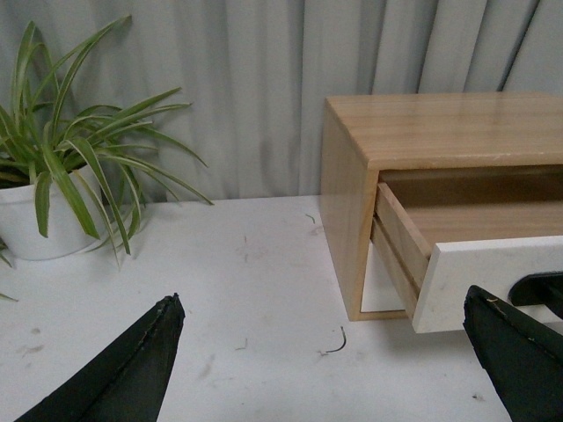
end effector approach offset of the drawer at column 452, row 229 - 8.7 in
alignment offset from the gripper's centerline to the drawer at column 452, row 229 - 6.5 in right / 4.7 in down
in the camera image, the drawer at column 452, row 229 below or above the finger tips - above
